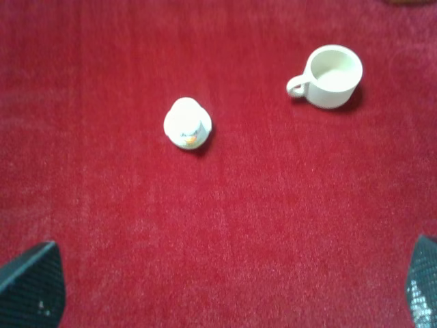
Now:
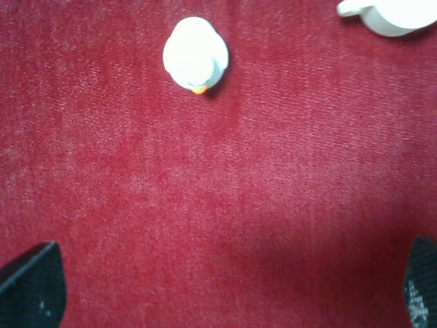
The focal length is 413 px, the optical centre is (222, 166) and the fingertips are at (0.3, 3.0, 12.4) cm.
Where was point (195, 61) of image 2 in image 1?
[187, 117]
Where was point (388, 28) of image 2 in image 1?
[324, 97]
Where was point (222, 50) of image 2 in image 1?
[207, 118]
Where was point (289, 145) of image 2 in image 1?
[266, 188]
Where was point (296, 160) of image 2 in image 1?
[273, 200]
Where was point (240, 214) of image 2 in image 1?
[229, 247]
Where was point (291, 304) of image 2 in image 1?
out of view
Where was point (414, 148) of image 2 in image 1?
[368, 186]
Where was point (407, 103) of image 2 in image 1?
[354, 153]
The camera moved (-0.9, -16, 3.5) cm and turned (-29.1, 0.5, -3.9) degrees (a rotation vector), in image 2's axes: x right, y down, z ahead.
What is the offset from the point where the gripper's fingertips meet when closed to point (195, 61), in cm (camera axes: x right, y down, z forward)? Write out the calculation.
Same point in image 1: (187, 117)
Lens distortion: small
Without the rotation = (187, 117) rotated by (29.1, -0.5, 3.9) degrees = (187, -136)
Shift in y = -136 − 61 = -197 px
Pixels from centre = -136 − 166 = -302 px
Depth = (focal length × move down − pixels from centre × move ahead) / shift = (413 × (-16) − (-302) × 3.5) / (-197) = (-6608 − (-1057)) / (-197) = -5551 / (-197) = 28.2 cm
Right of the camera = (x − centre x) × depth / focal length = (195 − 222) × 28.2 / 413 = -1.8 cm
Down from the camera = (y − centre y) × depth / focal length = (61 − 166) × 28.2 / 413 = -7.2 cm
Offset = (right, down, depth) − fingertips = (-1.8, -7.2, 28.2) − (0.3, 3.0, 12.4) = (-2.1, -10.2, 15.8) cm
Between the fingers? no
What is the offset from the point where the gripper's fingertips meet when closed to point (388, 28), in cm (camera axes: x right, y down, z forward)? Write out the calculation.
Same point in image 1: (324, 97)
Lens distortion: small
Without the rotation = (324, 97) rotated by (29.1, -0.5, 3.9) degrees = (360, -153)
Shift in y = -153 − 28 = -181 px
Pixels from centre = -153 − 166 = -319 px
Depth = (focal length × move down − pixels from centre × move ahead) / shift = (413 × (-16) − (-319) × 3.5) / (-181) = (-6608 − (-1116.5)) / (-181) = -5491.5 / (-181) = 30.3 cm
Right of the camera = (x − centre x) × depth / focal length = (388 − 222) × 30.3 / 413 = 12.2 cm
Down from the camera = (y − centre y) × depth / focal length = (28 − 166) × 30.3 / 413 = -10.1 cm
Offset = (right, down, depth) − fingertips = (12.2, -10.1, 30.3) − (0.3, 3.0, 12.4) = (11.9, -13.1, 17.9) cm
Between the fingers? no
